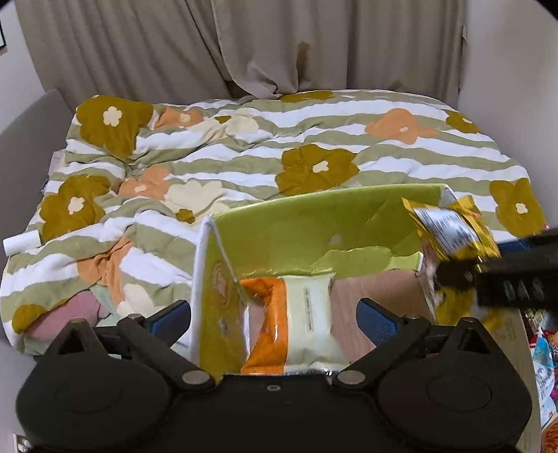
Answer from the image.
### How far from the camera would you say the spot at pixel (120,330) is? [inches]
Estimated at 3.1 inches.

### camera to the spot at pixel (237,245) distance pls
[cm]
About 24.8 centimetres from the camera.

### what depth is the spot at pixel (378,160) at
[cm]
It's roughly 70.0 centimetres from the lens.

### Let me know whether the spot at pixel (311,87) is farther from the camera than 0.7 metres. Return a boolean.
true

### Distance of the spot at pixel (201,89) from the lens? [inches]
The spot at pixel (201,89) sits about 43.2 inches away.

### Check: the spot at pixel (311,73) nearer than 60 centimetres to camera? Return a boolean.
false

